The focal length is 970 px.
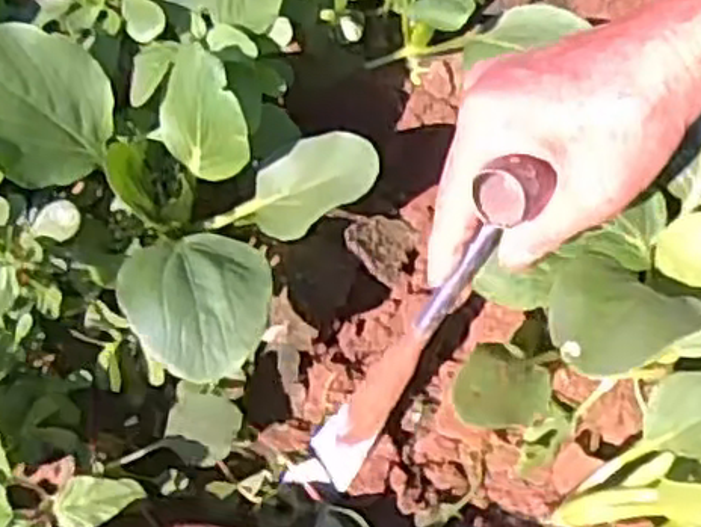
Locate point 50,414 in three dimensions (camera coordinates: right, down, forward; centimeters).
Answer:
(-12.1, 6.1, 38.9)

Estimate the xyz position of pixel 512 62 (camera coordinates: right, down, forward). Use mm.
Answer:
(61, -76, 369)

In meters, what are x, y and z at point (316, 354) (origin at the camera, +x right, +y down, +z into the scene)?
(-0.016, 0.043, 0.465)

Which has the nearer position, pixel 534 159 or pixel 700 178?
pixel 534 159

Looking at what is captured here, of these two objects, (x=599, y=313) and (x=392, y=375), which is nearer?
(x=599, y=313)

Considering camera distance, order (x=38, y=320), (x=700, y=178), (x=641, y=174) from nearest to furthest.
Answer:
(x=641, y=174)
(x=38, y=320)
(x=700, y=178)

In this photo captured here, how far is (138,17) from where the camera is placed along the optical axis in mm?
430

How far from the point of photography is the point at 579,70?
1.177 feet

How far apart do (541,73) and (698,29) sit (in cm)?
5.5

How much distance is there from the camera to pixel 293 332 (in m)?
0.47

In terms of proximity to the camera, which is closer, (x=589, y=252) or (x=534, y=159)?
(x=534, y=159)

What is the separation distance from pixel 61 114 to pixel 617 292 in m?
0.24

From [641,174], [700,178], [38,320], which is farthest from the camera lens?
[700,178]

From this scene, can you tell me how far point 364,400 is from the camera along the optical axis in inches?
17.13

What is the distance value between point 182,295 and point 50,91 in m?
0.11

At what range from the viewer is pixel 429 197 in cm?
50.9

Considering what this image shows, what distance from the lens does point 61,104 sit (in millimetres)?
414

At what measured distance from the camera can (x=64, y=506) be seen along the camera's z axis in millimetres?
363

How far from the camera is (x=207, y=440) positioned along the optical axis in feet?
1.37

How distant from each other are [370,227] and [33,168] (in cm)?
16.7

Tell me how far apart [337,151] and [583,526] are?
19.9cm

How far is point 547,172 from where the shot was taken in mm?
360

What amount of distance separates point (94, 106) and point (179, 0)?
0.229 ft
